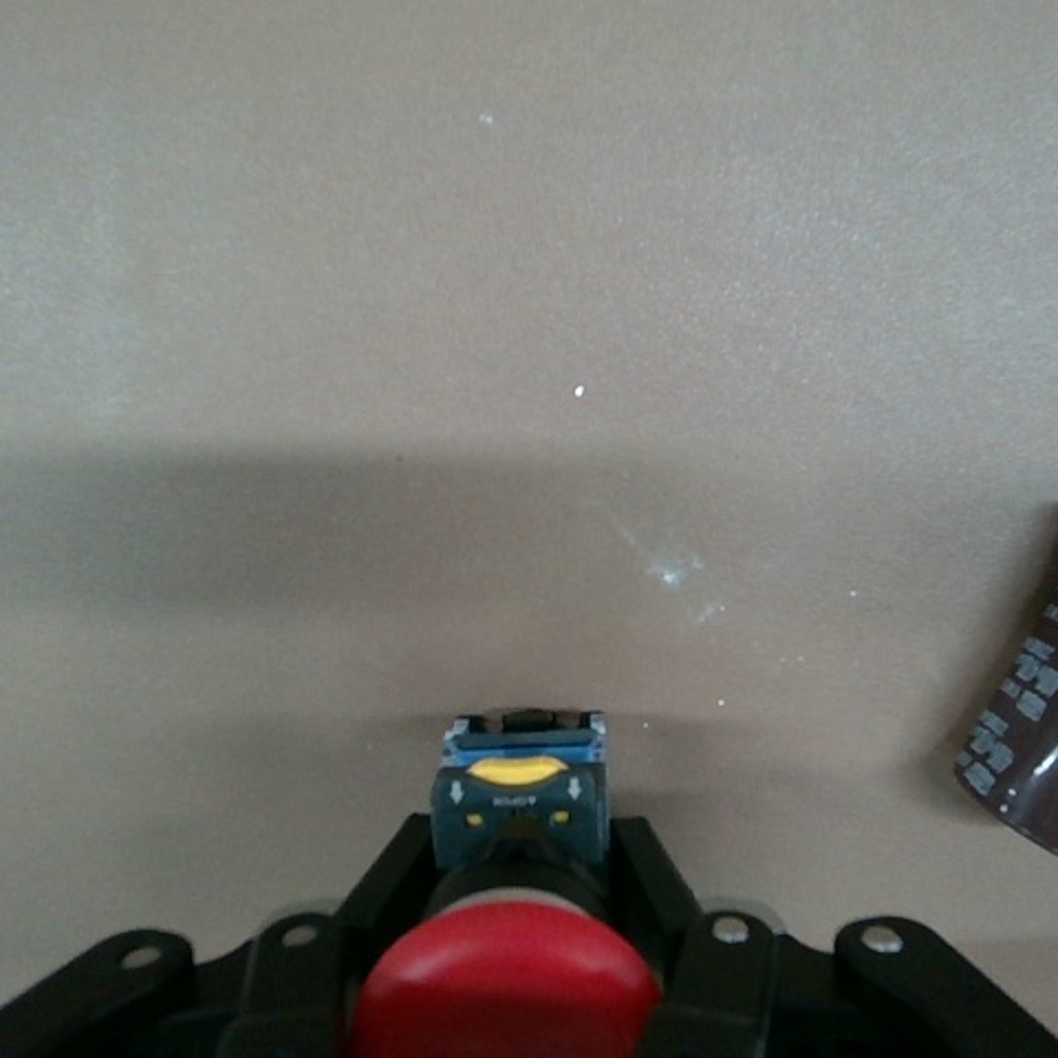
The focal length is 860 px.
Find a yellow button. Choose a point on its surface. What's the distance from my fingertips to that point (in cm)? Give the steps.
Where the fingertips would meet: pixel (530, 861), depth ~ 16.4 cm
Yellow button: pixel (497, 770), depth ~ 13.6 cm
Ahead = object depth - fingertip depth = 13.6 - 16.4 = -2.8 cm
Right of the fingertips ~ -0.4 cm
Down from the fingertips ~ -2.5 cm
Distance = sqrt(ahead**2 + right**2 + down**2) = sqrt((-2.8)**2 + (-0.4)**2 + (-2.5)**2) = 3.8 cm
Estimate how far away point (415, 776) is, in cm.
17.3
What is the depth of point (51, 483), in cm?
16.3
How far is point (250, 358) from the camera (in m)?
0.16
